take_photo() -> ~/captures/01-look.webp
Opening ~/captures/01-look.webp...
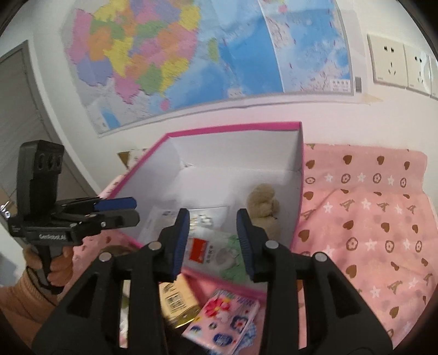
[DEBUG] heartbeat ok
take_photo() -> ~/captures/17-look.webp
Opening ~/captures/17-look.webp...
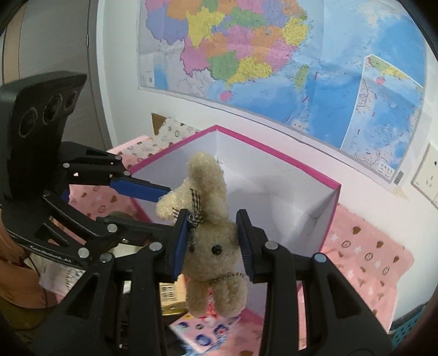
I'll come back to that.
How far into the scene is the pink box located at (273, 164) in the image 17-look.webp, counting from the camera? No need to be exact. 0.31m
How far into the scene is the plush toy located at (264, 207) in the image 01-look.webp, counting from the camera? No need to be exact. 0.20m
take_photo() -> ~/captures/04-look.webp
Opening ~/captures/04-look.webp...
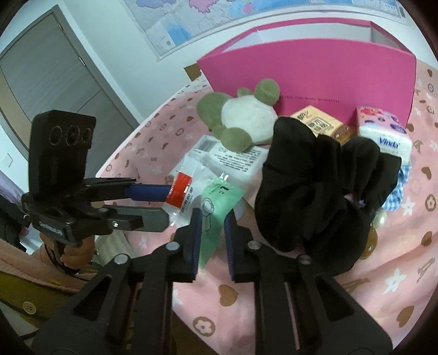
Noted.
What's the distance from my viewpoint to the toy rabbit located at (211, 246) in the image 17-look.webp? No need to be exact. 0.10m
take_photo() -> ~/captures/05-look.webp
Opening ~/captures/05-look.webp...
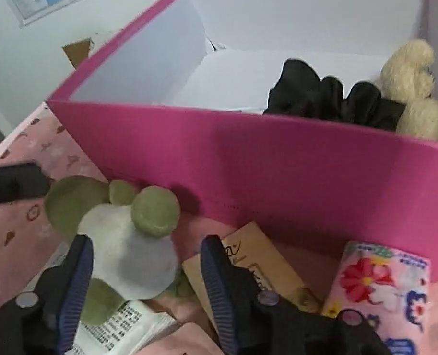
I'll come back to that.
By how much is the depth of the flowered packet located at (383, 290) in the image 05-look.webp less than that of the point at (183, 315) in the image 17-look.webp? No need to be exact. 0.04m
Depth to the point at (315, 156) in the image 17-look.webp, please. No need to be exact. 0.29m
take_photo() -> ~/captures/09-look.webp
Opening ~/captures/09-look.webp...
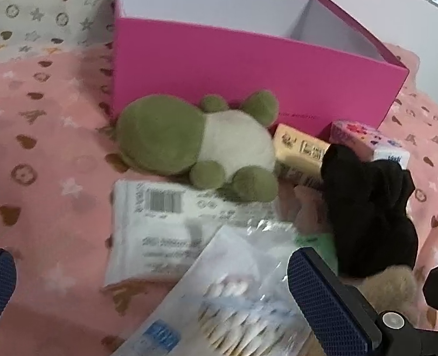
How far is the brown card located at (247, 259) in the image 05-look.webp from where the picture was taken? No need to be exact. 0.16m
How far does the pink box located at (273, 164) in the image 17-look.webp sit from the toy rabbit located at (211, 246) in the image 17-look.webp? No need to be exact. 0.25m
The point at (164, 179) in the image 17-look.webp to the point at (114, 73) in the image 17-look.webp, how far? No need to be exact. 0.89m
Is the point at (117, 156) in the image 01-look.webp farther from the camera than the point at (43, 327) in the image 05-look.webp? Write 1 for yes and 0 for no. 1
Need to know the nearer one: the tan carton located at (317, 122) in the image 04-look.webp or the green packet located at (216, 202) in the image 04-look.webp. The green packet
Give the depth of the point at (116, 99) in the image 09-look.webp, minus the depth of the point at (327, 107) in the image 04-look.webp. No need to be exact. 0.10m
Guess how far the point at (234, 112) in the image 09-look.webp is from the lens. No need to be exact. 0.24m
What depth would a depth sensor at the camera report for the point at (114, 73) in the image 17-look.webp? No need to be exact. 0.74m
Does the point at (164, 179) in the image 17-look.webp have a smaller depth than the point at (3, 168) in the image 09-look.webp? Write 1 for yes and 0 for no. 0
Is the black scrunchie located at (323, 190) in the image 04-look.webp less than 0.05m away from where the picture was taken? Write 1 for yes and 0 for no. 0
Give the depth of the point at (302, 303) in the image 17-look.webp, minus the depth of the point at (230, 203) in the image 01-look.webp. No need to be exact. -0.12m
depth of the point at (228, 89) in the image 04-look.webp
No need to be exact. 0.24m
